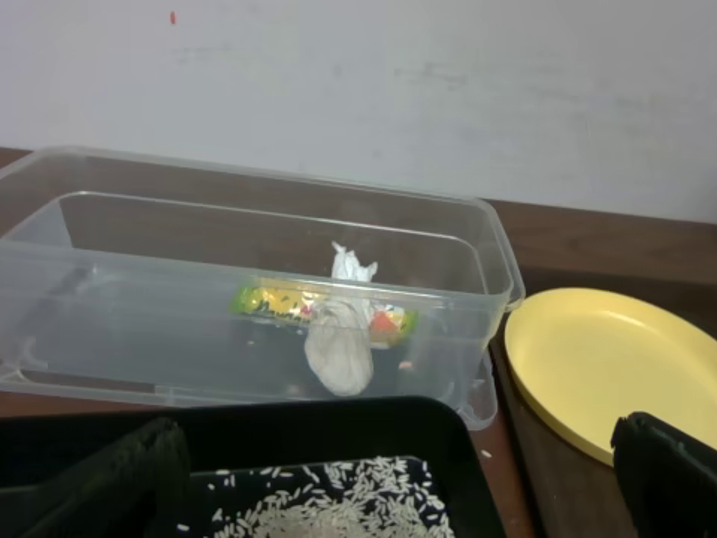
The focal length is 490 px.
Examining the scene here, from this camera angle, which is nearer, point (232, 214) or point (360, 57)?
point (232, 214)

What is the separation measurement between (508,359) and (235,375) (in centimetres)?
18.2

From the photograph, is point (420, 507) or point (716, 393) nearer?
point (420, 507)

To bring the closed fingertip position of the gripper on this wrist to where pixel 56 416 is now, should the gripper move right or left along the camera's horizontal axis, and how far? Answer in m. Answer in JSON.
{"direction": "left", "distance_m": 0.149}

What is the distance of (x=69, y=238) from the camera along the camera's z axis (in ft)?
1.22

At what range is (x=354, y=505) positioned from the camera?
0.824 ft

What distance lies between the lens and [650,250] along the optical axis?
1.772 ft

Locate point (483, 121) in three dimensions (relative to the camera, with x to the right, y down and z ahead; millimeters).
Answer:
(149, -175, 568)

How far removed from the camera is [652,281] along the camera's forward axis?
460mm

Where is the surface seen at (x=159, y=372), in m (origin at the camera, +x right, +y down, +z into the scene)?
(-0.119, 0.063, 0.301)

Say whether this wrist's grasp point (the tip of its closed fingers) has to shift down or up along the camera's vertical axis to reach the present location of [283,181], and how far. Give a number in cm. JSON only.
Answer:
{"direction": "up", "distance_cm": 9.8}

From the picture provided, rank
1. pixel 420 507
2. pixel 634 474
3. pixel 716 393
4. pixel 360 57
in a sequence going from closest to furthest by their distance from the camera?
pixel 634 474 → pixel 420 507 → pixel 716 393 → pixel 360 57

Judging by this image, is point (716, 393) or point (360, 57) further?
point (360, 57)

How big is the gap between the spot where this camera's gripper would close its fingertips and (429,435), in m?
0.19

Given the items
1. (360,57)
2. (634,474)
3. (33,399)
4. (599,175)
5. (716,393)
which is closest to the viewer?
(634,474)

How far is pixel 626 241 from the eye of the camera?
553 mm

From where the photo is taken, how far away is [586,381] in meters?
0.34

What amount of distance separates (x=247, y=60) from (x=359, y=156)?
16.3 centimetres

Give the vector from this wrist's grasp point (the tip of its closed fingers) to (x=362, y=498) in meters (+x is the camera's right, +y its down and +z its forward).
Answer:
(-0.004, 0.087, 0.160)

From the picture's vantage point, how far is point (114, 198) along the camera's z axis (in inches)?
14.78

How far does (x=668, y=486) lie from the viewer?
7.5cm

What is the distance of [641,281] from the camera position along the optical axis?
45.9 centimetres

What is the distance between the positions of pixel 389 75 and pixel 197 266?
0.38m

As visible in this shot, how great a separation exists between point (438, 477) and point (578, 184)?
469 millimetres

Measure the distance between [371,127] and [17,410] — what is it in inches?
17.03

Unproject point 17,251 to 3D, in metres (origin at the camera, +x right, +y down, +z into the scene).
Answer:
(-0.166, -0.008, 0.249)

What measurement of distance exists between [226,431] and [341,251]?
6.47 inches
